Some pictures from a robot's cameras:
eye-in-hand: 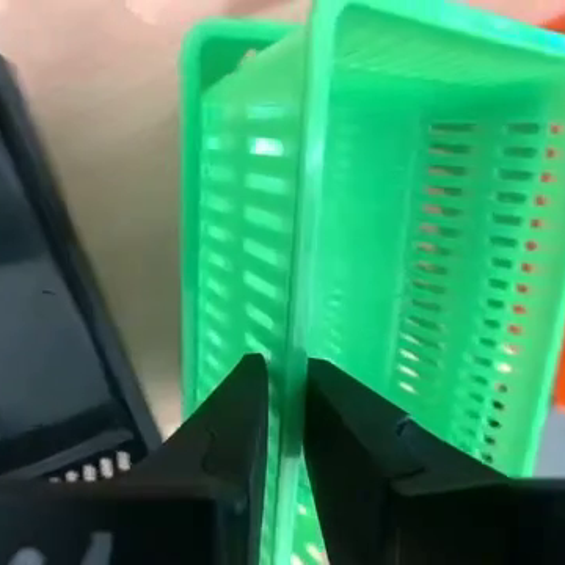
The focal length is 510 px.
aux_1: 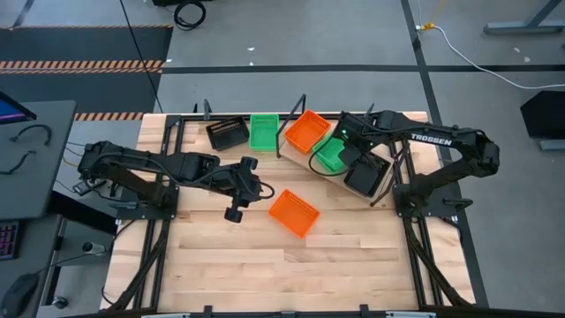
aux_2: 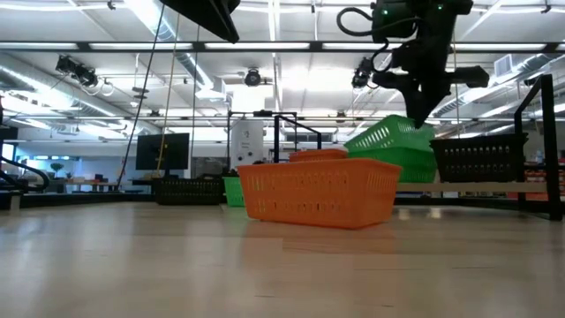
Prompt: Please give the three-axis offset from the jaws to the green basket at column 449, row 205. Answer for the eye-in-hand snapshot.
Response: right: 6.8 cm, up: 1.7 cm, forward: 9.4 cm

